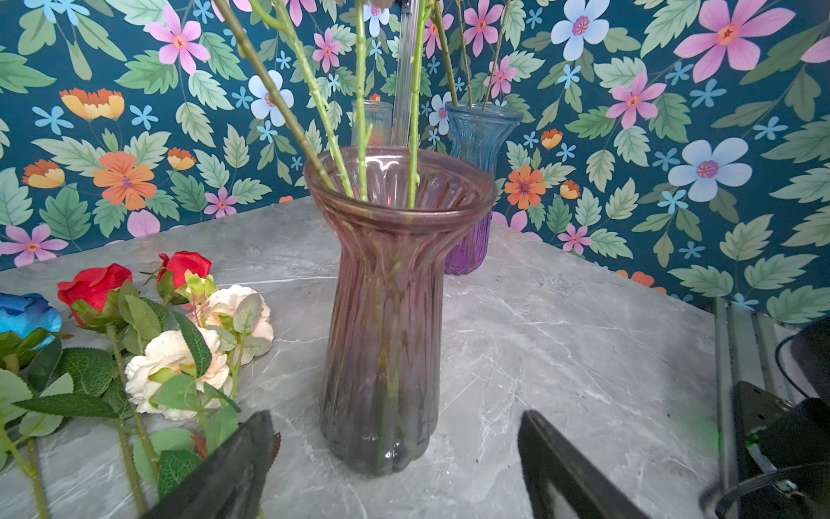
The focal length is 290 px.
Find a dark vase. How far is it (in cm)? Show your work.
Position in the image: (378, 398)
Endpoints: (397, 147), (418, 457)
Span in pixels = sqrt((418 - 397)^2 + (457 - 147)^2) = 311 px
Real span: about 21.5 cm
Distance = focal length * real span / span in pixels = 290 * 21.5 / 311 = 20.0 cm
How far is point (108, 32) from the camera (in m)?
0.382
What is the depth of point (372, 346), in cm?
17.5
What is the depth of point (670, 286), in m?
0.522
